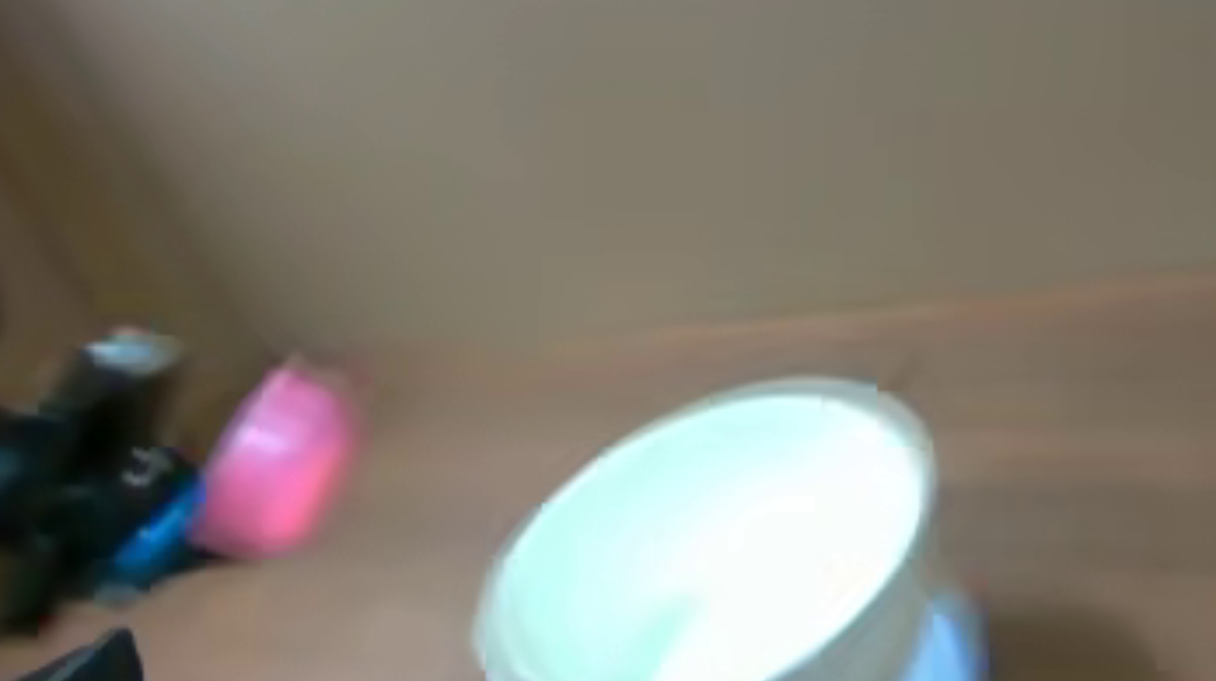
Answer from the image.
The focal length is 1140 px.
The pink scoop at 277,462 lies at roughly 434 millimetres from the camera.
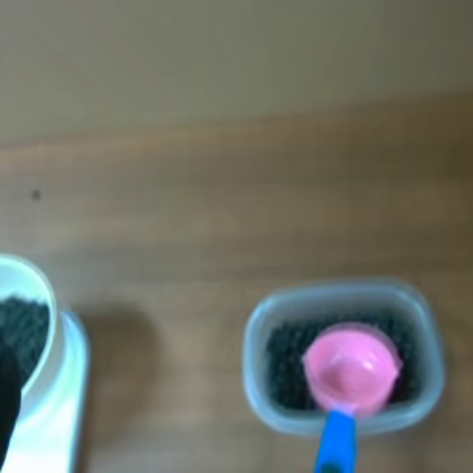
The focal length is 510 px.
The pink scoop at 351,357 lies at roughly 445 millimetres from the camera.
